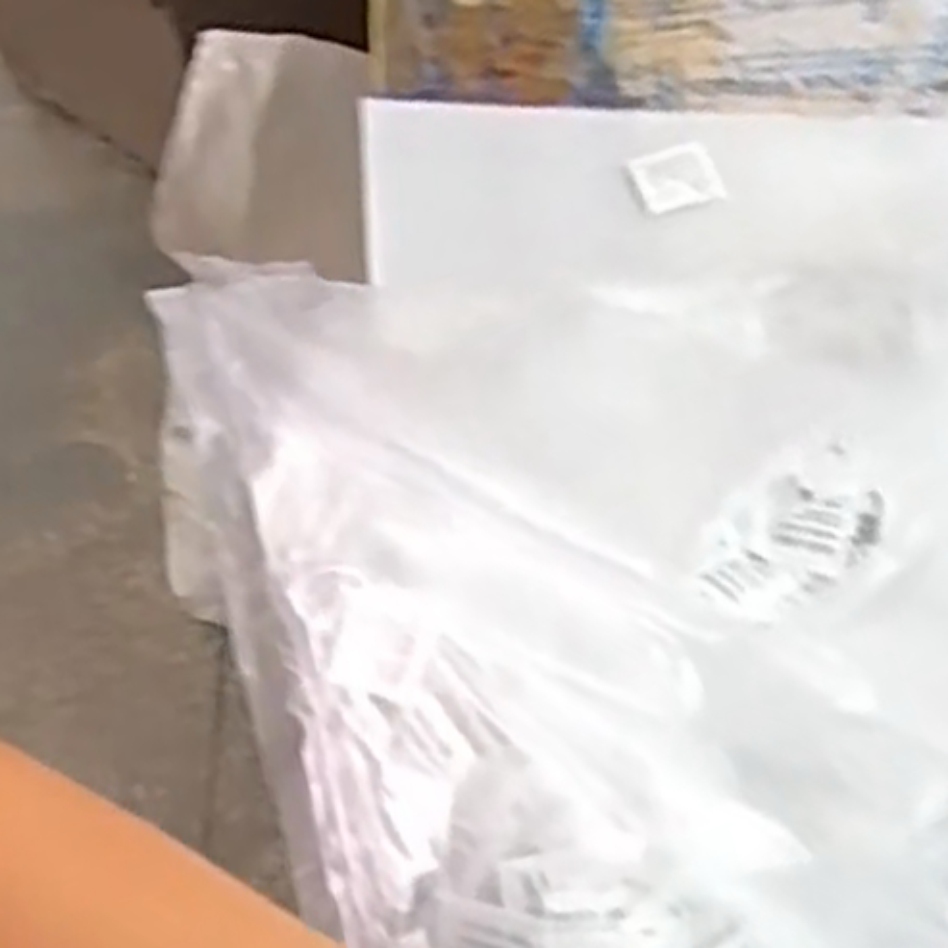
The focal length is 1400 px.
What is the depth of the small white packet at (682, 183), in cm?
71.8
